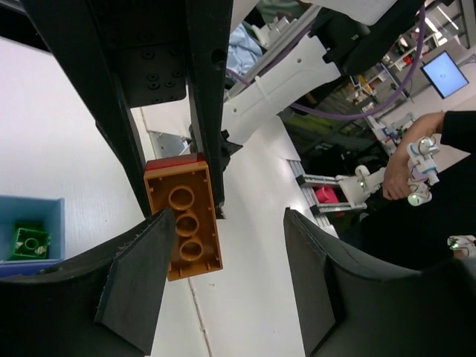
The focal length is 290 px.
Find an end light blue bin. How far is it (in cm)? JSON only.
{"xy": [15, 208], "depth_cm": 32.4}
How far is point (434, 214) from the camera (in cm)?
84.9
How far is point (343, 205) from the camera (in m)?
1.040
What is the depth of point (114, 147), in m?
0.142
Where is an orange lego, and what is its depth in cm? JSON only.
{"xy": [177, 181], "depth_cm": 14.9}
